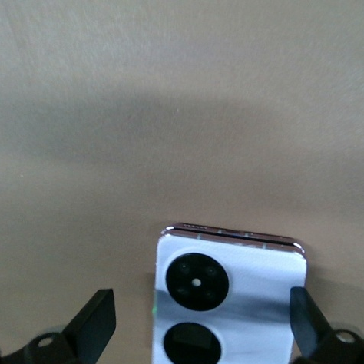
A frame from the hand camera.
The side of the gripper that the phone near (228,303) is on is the right.
